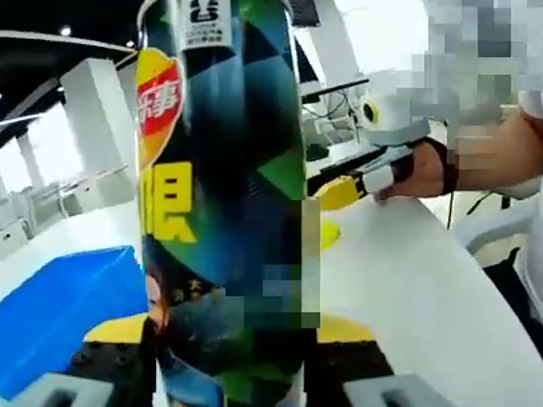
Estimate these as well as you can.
> What is the Euclidean distance between the spot at pixel [386, 271] and the spot at pixel [112, 179] (centimeters)? A rough figure will do. Just the number.
365
> What's the camera depth reading for the spot at pixel [386, 271] (centimeters)? A rough figure will do. Just the number.
25
> whats closer to the camera the spot at pixel [416, 139] or the spot at pixel [128, 195]
spot at pixel [416, 139]
> Along the viewing direction, how far away is the spot at pixel [220, 399] (centimeters)? A rough figure will do. Just the number.
8
> What is the range offset of the spot at pixel [378, 55] behind the spot at pixel [219, 392] (centimeters)? A rough figure will do. Just the number.
357
> i need the depth for the spot at pixel [112, 179]
[centimeters] A rough figure will do. Just the number.
319
> Measure how far the spot at pixel [128, 195] and the spot at pixel [416, 139] are from each other. [centimeters] A rough figure will do. Just the number.
377
